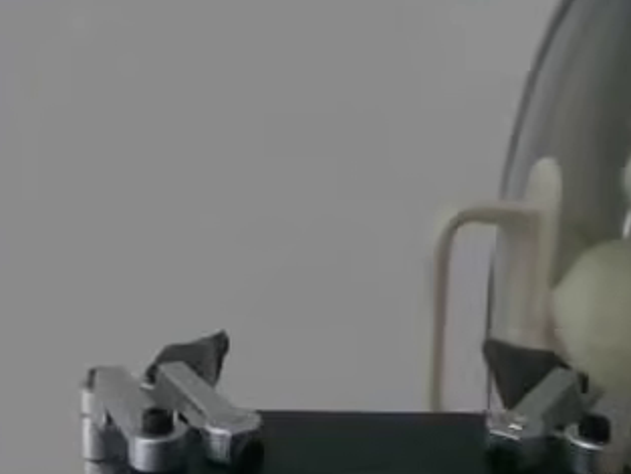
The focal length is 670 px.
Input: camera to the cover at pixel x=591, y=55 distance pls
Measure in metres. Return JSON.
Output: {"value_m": 0.307}
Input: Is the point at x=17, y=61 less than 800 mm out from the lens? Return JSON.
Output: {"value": true}
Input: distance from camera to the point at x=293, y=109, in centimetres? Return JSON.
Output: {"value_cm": 58.9}
